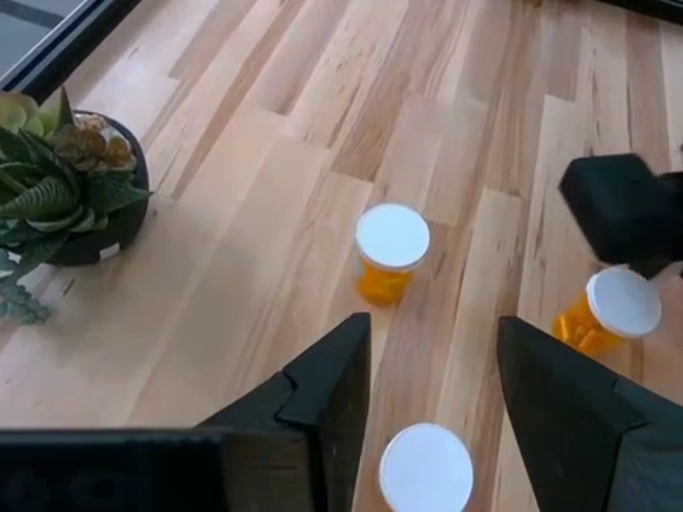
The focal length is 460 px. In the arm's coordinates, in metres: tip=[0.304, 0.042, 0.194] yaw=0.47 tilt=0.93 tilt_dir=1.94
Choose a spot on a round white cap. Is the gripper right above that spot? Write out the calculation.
Round white cap: at (426, 467)
Going straight down, the gripper lands at: (383, 450)
Error right in the image ≈ 0.020 m
Error up in the image ≈ -0.007 m
Image right, in the arm's axes = (cos(yaw), sin(yaw)) = (cos(0.47), sin(0.47)) = (0.892, 0.453)
Image up, in the arm's axes = (-sin(yaw), cos(yaw)) = (-0.453, 0.892)
Move = error right * image right + error up * image up = 0.020 * (0.892, 0.453) + (-0.007) * (-0.453, 0.892) = (0.021, 0.003) m
Target = tip + move = (0.304, 0.042) + (0.021, 0.003) = (0.325, 0.045) m
Distance to move = sqrt(0.021^2 + 0.003^2) = 0.021 m
Lined up (within 0.02 m)? 0.021 >= 0.02, so no
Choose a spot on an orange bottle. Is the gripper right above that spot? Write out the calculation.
Orange bottle: at (393, 233)
Going straight down, the gripper lands at: (383, 450)
Error right in the image ≈ 0.003 m
Error up in the image ≈ 0.122 m
Image right, in the arm's axes = (cos(yaw), sin(yaw)) = (cos(0.47), sin(0.47)) = (0.892, 0.453)
Image up, in the arm's axes = (-sin(yaw), cos(yaw)) = (-0.453, 0.892)
Move = error right * image right + error up * image up = 0.003 * (0.892, 0.453) + 0.122 * (-0.453, 0.892) = (-0.053, 0.110) m
Target = tip + move = (0.304, 0.042) + (-0.053, 0.110) = (0.251, 0.152) m
Distance to move = sqrt((-0.053)^2 + 0.110^2) = 0.122 m
Lined up (within 0.02 m)? 0.122 >= 0.02, so no
